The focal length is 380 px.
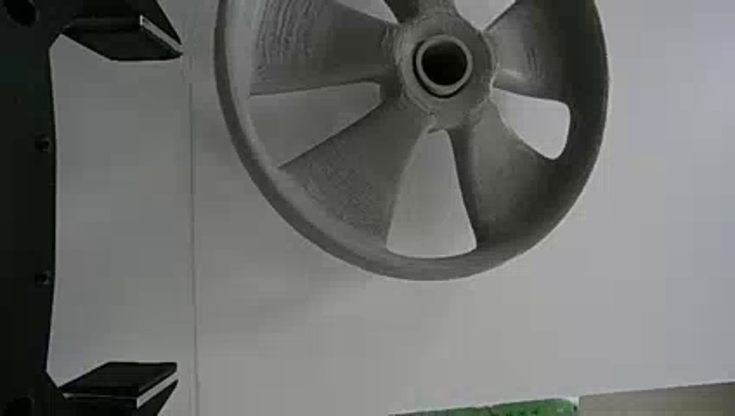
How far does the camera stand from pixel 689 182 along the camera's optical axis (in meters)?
0.40

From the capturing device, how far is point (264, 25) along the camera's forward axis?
0.24 metres

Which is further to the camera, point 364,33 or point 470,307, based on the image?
point 470,307

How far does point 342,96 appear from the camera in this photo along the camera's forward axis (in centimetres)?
35.5

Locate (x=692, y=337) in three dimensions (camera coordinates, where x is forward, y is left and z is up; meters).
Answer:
(0.400, -0.350, -0.136)

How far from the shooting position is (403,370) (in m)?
0.36

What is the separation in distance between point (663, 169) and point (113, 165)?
548 mm

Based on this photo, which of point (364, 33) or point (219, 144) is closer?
point (364, 33)

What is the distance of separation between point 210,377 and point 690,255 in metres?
0.51

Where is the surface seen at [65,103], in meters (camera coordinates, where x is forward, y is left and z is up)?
(0.323, 0.266, 0.095)

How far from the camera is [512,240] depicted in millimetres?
275

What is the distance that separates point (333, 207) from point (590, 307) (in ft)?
1.00

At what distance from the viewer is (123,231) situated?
1.075 feet

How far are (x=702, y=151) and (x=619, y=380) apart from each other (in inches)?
10.45

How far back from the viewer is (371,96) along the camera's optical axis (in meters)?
0.36

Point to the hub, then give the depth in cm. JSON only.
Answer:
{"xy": [444, 65], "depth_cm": 25.9}

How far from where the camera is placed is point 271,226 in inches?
13.56

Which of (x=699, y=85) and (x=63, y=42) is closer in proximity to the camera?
(x=63, y=42)
